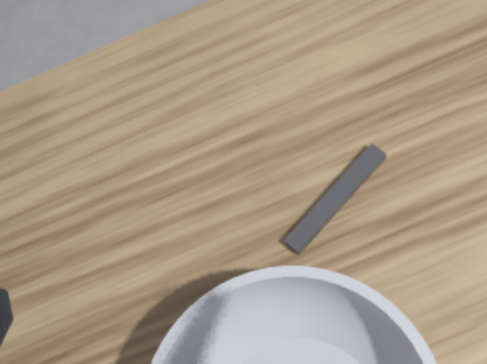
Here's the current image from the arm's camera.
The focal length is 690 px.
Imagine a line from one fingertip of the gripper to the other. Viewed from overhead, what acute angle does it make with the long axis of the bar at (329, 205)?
approx. 47°

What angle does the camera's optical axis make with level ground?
approx. 66°

